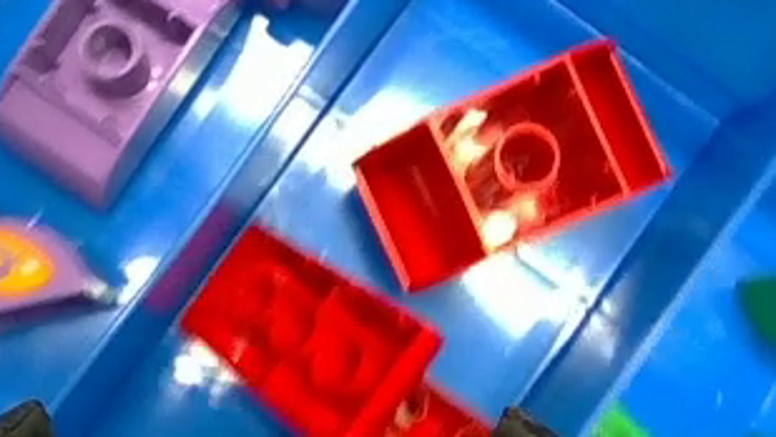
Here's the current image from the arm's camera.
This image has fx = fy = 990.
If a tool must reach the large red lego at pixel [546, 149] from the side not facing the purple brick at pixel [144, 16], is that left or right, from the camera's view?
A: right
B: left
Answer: A
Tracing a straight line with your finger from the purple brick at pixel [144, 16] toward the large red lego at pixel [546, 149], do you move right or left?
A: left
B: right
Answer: B
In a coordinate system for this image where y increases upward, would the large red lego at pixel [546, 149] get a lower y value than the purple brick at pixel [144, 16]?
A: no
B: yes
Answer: B
